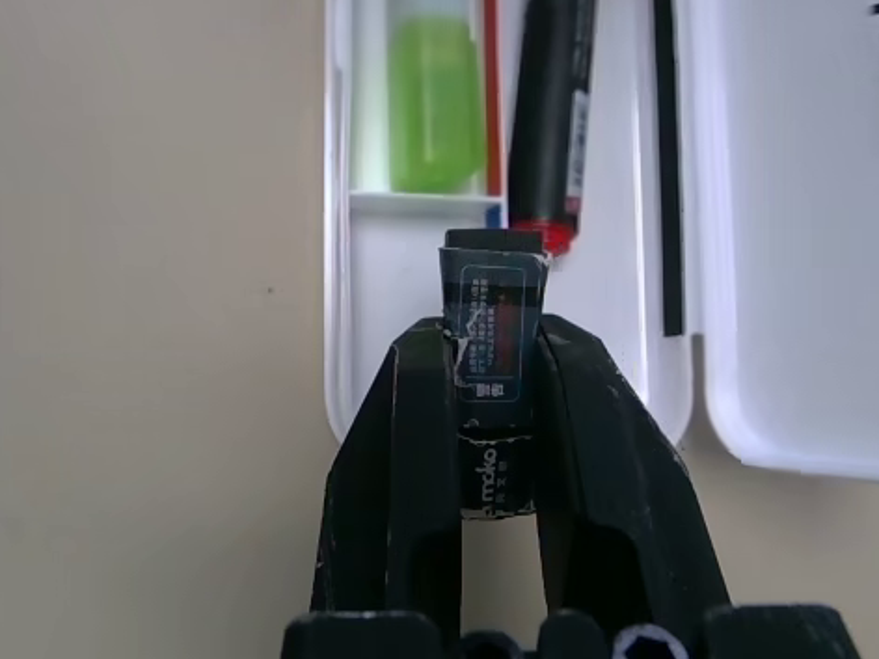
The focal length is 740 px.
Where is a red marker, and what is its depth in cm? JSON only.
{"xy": [548, 138], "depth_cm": 17.4}
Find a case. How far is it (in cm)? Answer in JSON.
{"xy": [863, 255], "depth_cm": 15.6}
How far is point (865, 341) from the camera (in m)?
0.154
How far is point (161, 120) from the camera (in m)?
0.168
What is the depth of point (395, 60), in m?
0.171
